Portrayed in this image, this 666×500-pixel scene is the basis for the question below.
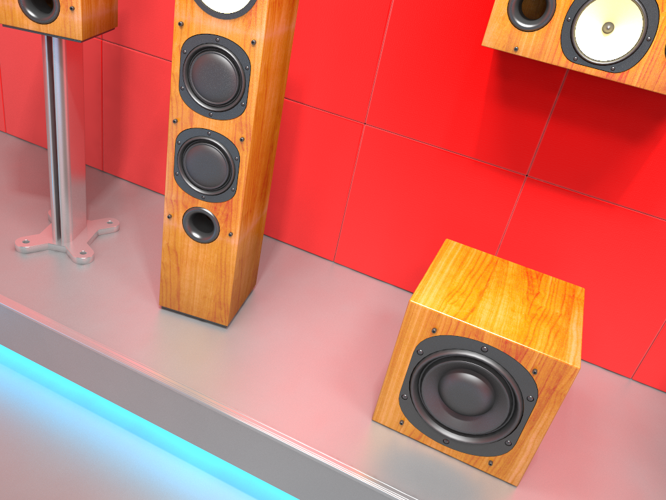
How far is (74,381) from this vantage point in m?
1.51

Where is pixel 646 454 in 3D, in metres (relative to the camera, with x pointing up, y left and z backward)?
(-0.52, -0.80, -1.48)

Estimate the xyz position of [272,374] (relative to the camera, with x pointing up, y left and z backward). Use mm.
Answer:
(-317, 153, -1466)

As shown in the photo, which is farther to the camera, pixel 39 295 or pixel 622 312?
pixel 622 312

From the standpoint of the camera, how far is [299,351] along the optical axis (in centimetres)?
156

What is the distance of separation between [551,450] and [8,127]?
2.32m

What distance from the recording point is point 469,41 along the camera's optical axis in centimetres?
155

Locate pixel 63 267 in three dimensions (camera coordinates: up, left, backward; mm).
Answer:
(-50, 786, -1682)

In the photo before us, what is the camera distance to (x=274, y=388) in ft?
4.68

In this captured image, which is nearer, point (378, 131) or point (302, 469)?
point (302, 469)

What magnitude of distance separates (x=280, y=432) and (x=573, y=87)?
1.13m

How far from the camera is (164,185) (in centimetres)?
216

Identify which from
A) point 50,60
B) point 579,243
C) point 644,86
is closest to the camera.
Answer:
point 644,86

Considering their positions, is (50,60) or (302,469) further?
(50,60)

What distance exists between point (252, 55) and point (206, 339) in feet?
2.42

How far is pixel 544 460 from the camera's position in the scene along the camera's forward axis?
139cm

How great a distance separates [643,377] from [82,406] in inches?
63.8

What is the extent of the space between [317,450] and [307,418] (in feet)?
0.32

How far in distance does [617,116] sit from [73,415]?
1.63 meters

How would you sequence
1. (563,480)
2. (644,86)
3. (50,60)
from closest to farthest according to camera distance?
(644,86) < (563,480) < (50,60)

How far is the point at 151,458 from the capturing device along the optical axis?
58.2 inches

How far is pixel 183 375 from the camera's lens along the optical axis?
1.40m

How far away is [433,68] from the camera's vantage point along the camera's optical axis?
1.61 m
